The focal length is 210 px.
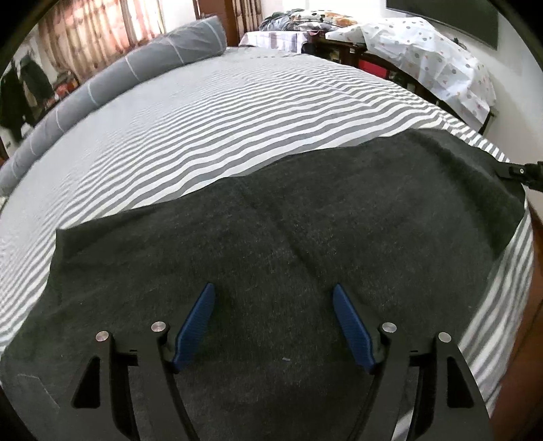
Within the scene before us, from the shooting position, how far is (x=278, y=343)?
0.095 m

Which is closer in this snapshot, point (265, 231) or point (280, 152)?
point (265, 231)

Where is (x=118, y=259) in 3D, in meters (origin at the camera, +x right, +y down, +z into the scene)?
(-0.112, 0.022, 0.121)

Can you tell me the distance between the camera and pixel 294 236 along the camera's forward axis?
0.421 ft

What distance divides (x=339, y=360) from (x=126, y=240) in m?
0.160

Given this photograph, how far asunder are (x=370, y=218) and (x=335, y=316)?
72 millimetres

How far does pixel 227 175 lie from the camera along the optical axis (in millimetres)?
165

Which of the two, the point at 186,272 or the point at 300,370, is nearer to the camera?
the point at 300,370

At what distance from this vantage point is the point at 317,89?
0.282m

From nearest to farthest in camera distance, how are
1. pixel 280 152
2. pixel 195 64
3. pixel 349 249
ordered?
pixel 349 249 < pixel 280 152 < pixel 195 64

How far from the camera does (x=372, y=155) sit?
17.3cm

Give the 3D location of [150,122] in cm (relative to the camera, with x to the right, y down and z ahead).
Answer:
(-19.6, -17.1, 26.2)

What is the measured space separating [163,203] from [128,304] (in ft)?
0.270

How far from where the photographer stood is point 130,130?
25.8 cm

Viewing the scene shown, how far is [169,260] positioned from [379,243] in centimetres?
13.6

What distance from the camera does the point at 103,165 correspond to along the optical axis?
208mm

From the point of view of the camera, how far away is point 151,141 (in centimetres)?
21.9
